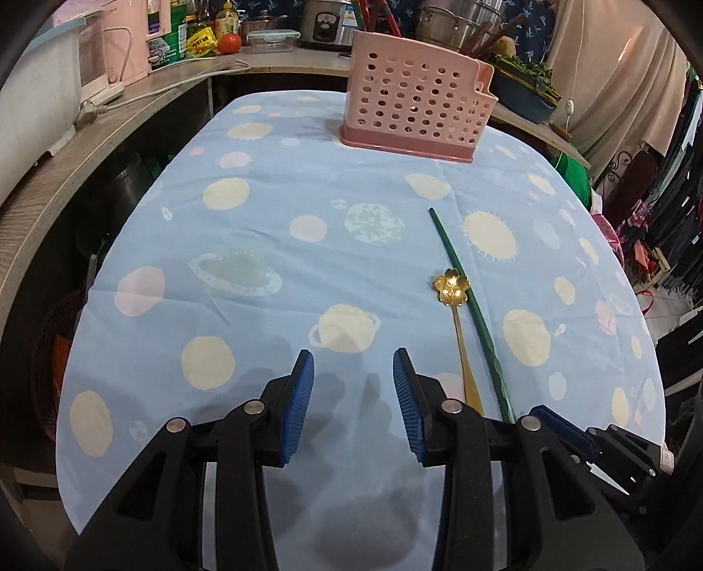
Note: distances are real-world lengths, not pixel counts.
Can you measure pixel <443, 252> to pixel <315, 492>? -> Approx. 19.7 centimetres
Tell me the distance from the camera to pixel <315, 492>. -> Approx. 11.0 centimetres
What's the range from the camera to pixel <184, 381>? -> Approx. 13.0 centimetres
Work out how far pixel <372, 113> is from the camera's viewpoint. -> Approx. 26.2 centimetres
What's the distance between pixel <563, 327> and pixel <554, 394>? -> Approx. 7.0 centimetres
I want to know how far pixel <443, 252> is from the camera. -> Approx. 21.5 centimetres
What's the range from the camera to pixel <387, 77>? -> Approx. 22.4 centimetres
